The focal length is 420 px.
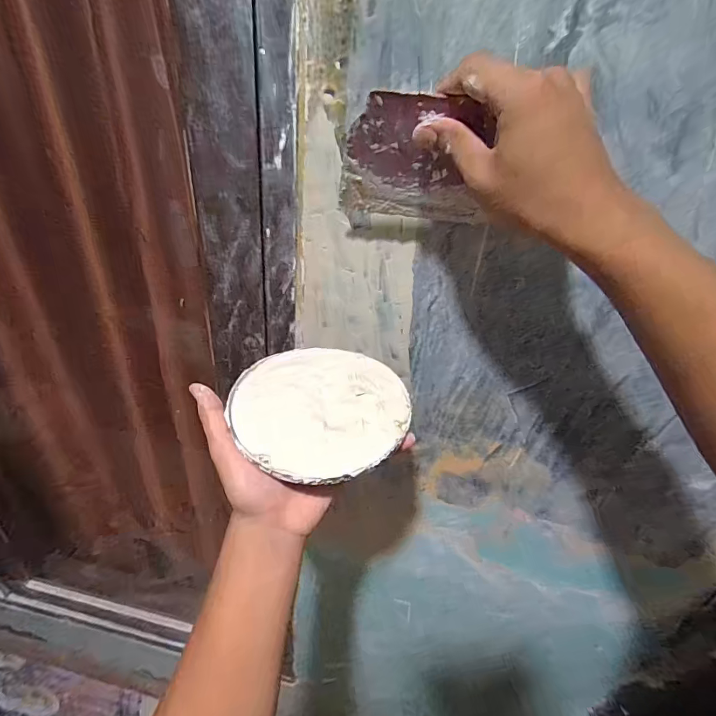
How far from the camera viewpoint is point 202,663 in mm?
288

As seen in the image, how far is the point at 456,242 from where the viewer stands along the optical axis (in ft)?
1.243

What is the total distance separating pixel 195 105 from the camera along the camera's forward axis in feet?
1.222

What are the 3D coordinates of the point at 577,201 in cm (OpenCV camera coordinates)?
(12.1, -8.6, 22.9)

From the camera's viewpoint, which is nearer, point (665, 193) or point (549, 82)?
point (549, 82)

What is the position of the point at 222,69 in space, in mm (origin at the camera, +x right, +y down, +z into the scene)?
(-114, -244, 352)

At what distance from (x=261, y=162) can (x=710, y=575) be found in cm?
72.5

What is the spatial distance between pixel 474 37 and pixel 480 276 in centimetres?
18.3

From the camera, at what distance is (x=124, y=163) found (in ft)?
2.210

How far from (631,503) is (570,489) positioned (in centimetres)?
7.1

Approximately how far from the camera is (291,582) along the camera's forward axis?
0.315 metres

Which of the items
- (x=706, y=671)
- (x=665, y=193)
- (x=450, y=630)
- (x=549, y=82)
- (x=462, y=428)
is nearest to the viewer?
(x=549, y=82)

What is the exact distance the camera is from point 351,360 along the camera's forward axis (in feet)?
1.315

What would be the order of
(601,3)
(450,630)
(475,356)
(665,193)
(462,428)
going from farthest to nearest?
(450,630) > (462,428) > (475,356) > (665,193) > (601,3)

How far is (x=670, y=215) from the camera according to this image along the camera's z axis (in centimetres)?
33.2

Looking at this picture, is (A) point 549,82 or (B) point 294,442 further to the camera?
(B) point 294,442

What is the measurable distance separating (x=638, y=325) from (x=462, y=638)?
2.364 feet

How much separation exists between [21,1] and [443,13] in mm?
577

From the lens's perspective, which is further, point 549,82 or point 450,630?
point 450,630

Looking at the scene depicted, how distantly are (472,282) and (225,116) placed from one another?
27.1 cm

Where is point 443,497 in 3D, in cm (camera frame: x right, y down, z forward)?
(11.6, 18.7, 56.0)

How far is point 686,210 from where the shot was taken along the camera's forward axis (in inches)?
12.90

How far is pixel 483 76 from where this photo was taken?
0.233m
